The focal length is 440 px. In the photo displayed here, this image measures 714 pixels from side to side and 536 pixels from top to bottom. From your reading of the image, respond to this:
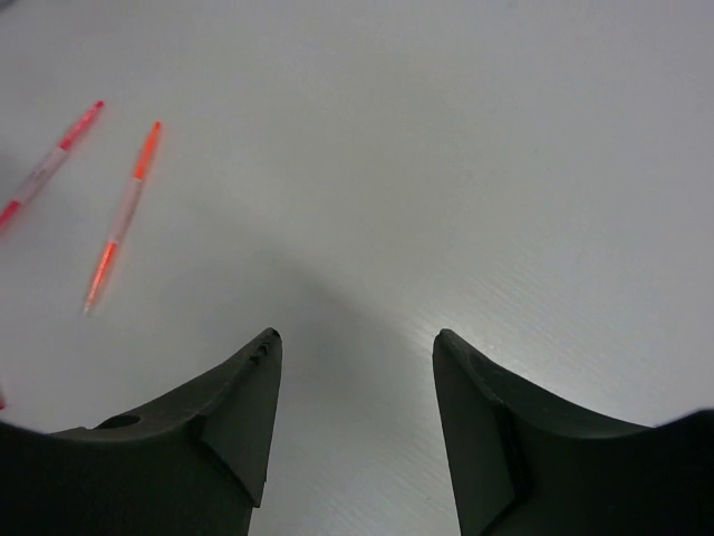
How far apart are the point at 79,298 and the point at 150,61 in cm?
18.1

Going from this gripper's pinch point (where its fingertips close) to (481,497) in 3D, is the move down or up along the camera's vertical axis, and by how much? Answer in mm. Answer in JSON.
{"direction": "down", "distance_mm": 24}

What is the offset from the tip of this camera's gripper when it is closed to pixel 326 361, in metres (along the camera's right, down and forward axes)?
(-0.021, 0.034, 0.130)

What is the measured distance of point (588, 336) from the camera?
27.0 centimetres

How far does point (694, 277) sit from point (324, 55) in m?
0.29

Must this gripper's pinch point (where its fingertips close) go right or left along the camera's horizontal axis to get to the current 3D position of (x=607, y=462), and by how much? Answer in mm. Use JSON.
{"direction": "right", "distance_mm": 29}

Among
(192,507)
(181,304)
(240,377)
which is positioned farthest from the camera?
(181,304)

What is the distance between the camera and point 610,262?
277 millimetres

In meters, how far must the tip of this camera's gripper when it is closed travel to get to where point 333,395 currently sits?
0.14

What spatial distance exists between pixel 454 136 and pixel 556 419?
0.26 meters

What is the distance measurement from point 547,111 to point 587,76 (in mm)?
38

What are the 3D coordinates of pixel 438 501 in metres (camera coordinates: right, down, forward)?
(0.046, 0.138, 0.260)

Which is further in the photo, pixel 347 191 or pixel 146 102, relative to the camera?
pixel 146 102

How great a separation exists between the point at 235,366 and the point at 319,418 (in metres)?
0.18

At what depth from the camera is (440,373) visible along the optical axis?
0.443 ft

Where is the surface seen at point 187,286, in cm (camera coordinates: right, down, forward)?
(-11.7, 1.0, 29.4)

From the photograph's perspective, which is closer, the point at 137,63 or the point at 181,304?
the point at 181,304

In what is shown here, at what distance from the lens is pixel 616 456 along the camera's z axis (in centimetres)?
4.6

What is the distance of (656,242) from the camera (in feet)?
0.91

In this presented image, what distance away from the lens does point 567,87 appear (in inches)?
11.76

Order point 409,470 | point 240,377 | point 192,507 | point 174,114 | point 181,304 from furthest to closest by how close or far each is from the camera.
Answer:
point 174,114 > point 181,304 > point 409,470 > point 240,377 > point 192,507

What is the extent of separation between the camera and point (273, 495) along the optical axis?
0.27 metres

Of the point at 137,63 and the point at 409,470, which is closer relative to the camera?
the point at 409,470

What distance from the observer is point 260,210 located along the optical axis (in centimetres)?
29.9

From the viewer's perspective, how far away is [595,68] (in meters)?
0.30

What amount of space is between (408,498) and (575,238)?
0.19 metres

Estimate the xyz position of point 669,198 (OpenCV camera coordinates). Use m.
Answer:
(0.199, -0.047, 0.281)
